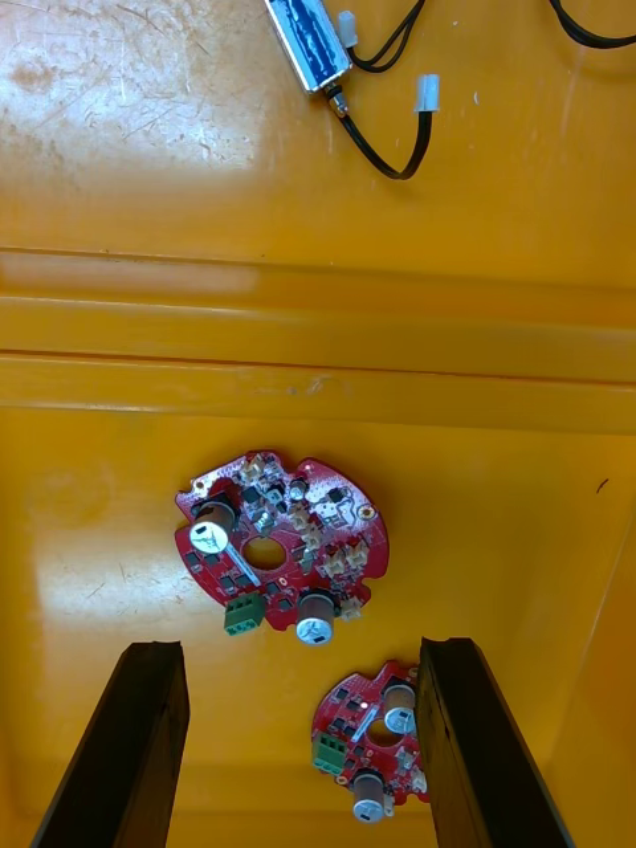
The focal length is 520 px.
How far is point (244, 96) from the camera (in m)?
0.173
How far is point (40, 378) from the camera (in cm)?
13.9
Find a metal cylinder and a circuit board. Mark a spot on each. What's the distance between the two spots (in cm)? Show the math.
Metal cylinder: at (314, 616), depth ≈ 22.0 cm
Circuit board: at (327, 531), depth ≈ 21.6 cm
Gap across the image ≈ 3.7 cm
Depth gap = 22.0 - 21.6 = 0.4 cm
Straight-line distance = √(gap across the image² + depth gap²) = √(3.7² + 0.4²) = 3.7 cm
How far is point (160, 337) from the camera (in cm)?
13.5
